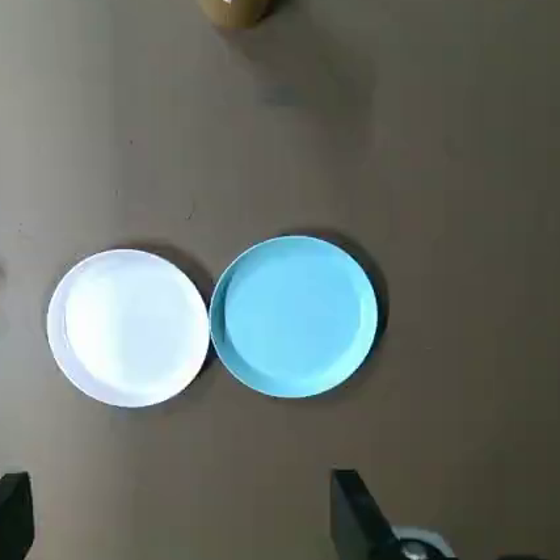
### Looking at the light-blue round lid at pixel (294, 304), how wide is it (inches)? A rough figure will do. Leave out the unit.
7

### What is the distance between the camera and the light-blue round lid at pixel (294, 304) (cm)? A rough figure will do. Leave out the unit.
57

